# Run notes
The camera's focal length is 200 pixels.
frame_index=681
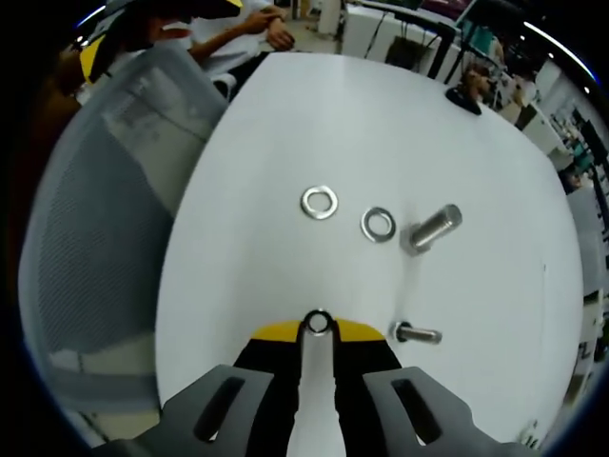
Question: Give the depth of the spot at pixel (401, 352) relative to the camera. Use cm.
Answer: 14.5

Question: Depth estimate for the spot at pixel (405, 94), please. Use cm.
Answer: 28.1

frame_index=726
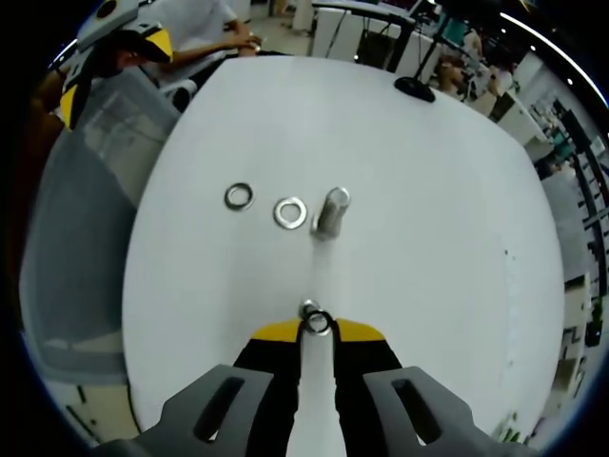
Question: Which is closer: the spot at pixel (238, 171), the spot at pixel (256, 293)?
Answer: spot at pixel (256, 293)

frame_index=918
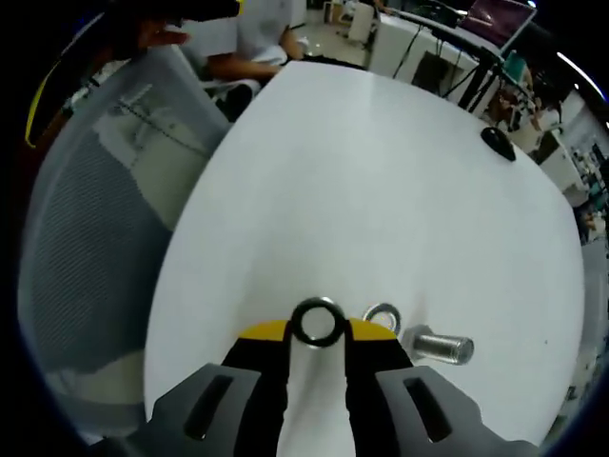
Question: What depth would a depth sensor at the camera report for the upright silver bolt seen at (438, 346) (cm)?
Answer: 10.1

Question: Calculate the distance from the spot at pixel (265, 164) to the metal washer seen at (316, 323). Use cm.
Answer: 16.3

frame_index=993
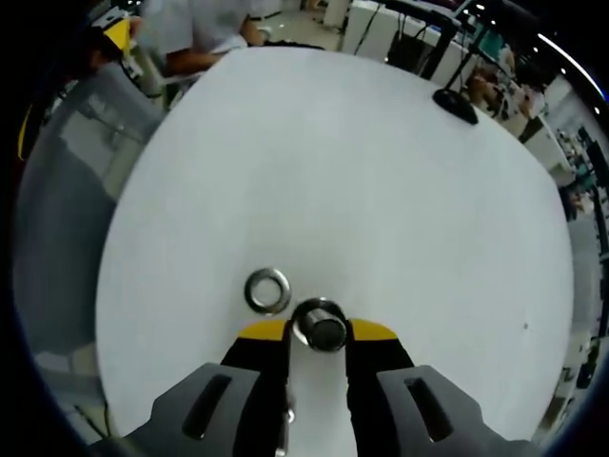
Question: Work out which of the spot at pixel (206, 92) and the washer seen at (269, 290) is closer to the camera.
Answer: washer seen at (269, 290)

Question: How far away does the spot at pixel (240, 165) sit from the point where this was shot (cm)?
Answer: 17.9

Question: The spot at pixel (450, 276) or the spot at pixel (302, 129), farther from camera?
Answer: spot at pixel (302, 129)

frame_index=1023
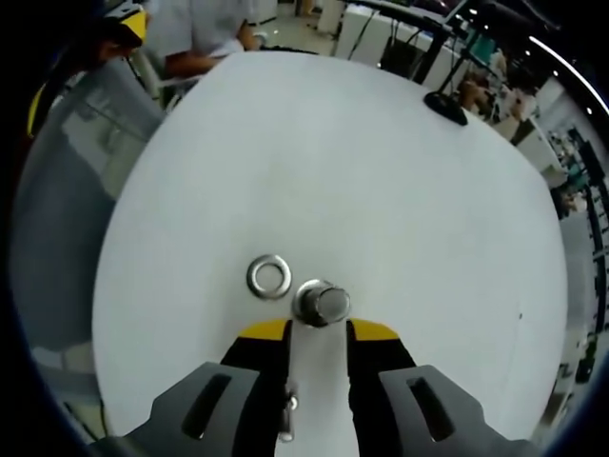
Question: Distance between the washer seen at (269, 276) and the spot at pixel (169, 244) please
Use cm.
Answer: 9.9

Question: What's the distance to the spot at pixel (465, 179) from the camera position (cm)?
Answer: 22.6

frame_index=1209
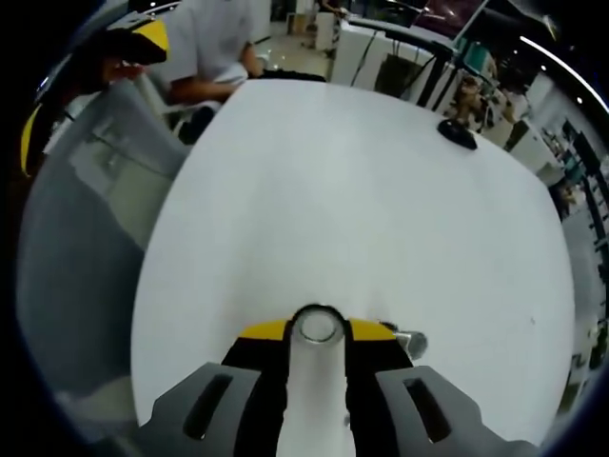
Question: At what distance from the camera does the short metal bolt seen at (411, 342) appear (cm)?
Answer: 9.9

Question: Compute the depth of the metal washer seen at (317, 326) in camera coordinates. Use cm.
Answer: 12.4

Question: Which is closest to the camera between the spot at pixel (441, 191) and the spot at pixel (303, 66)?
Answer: spot at pixel (441, 191)

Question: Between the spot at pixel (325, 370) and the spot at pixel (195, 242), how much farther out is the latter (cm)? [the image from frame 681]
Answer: 3.5

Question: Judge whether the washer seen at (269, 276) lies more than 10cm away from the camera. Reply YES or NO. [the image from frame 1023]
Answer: YES

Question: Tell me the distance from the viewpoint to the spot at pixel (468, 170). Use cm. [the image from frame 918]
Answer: 21.8

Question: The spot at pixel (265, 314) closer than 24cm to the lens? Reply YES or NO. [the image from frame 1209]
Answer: YES

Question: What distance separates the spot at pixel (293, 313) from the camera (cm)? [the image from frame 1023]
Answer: 14.8

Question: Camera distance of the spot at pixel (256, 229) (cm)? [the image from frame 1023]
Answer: 16.8

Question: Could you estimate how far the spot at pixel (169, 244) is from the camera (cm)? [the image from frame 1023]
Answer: 15.3

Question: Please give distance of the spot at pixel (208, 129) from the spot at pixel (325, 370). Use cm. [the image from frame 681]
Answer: 33.9

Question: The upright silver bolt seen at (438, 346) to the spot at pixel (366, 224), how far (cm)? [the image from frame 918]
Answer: 12.1

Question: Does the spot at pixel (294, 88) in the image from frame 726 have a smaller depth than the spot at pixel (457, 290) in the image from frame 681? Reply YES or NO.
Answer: NO

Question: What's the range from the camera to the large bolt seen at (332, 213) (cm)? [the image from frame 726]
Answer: 16.0

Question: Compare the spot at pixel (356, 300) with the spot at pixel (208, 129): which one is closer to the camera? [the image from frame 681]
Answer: spot at pixel (356, 300)

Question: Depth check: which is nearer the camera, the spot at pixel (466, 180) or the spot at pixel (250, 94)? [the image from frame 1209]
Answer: spot at pixel (466, 180)

